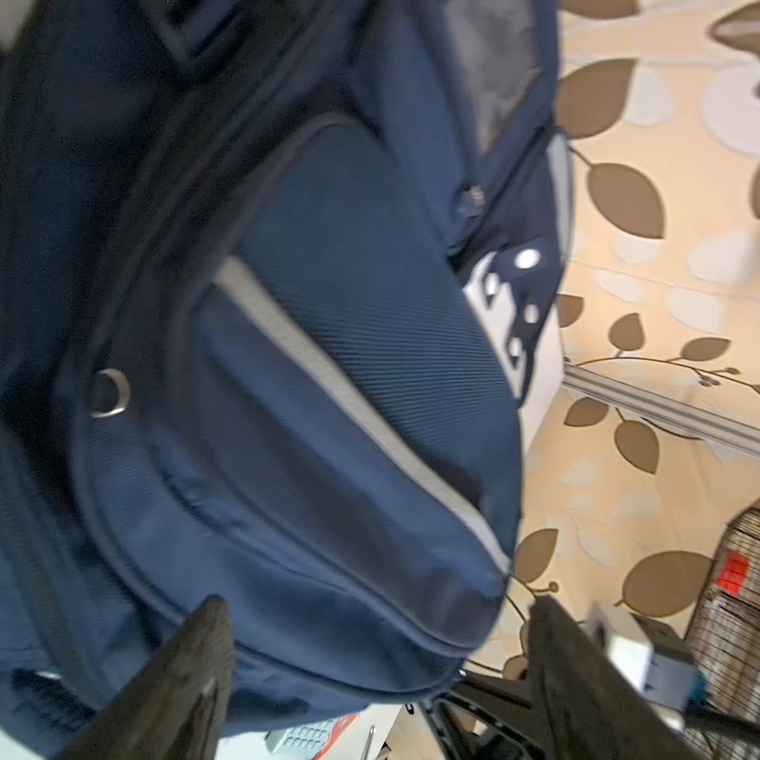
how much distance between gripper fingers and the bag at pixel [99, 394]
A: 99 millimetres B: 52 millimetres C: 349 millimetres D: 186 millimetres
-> A
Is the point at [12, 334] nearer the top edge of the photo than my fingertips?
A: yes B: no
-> A
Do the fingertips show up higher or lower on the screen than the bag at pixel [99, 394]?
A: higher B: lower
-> B
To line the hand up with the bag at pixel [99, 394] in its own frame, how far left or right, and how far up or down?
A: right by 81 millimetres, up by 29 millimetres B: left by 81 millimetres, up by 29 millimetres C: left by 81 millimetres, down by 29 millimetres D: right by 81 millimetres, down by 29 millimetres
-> B
